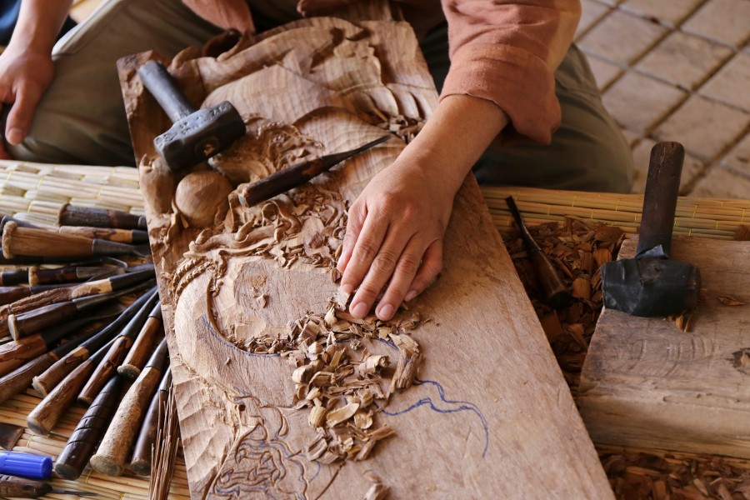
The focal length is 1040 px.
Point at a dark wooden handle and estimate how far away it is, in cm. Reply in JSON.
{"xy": [661, 197], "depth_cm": 114.2}
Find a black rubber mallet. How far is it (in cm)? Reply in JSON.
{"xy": [653, 249], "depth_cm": 110.6}
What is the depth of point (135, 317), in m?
1.271
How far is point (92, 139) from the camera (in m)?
1.523
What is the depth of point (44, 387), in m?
1.184
